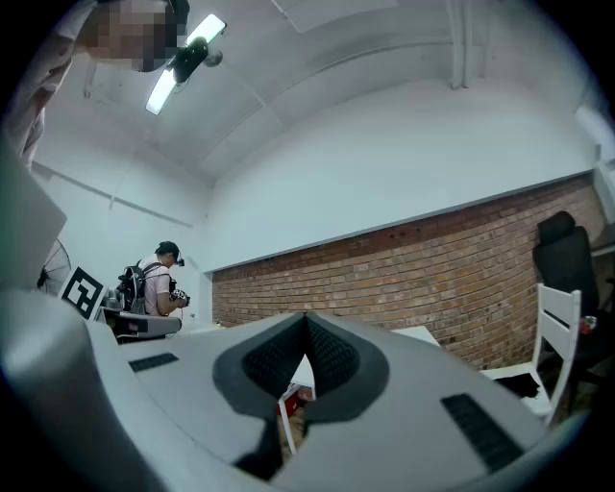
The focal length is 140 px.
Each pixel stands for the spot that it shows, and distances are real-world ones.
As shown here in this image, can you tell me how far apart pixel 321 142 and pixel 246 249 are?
4.373ft

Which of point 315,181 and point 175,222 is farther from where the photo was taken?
point 175,222

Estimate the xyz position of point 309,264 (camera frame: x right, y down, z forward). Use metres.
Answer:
(0.000, 0.171, 1.190)

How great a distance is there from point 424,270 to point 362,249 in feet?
1.443

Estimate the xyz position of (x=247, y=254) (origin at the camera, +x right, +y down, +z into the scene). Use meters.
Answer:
(-0.628, 0.100, 1.386)

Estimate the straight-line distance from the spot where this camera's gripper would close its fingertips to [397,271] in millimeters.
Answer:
964

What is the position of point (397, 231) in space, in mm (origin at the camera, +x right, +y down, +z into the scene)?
(611, -92, 922)

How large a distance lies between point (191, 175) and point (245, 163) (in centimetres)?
112.6

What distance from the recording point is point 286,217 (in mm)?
1247

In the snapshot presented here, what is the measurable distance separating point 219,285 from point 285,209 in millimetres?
1432

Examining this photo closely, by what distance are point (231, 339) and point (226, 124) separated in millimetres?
2453

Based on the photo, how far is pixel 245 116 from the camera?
1.434m

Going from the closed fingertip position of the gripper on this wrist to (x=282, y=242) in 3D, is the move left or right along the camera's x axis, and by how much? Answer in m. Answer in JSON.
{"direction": "left", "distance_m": 0.219}

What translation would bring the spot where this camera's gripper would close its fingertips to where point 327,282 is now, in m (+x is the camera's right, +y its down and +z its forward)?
(0.139, 0.236, 0.974)

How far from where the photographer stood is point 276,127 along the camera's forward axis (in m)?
1.634

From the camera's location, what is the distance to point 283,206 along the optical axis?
1299 mm

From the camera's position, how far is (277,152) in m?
1.611

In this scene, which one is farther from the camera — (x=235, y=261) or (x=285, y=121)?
(x=285, y=121)

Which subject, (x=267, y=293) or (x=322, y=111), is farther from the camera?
(x=322, y=111)

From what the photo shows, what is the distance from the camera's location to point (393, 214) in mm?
832

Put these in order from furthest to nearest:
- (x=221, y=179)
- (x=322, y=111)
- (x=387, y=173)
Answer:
(x=221, y=179), (x=322, y=111), (x=387, y=173)

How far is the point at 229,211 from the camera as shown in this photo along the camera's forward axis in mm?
1784

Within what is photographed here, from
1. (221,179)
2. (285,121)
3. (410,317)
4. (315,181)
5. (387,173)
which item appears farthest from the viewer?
(221,179)

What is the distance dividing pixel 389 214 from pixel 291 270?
893mm

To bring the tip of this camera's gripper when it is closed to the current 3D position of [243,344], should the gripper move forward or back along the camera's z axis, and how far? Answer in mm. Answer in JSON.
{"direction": "back", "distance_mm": 47}

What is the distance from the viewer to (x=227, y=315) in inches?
60.71

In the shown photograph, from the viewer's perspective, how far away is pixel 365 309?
89.7 centimetres
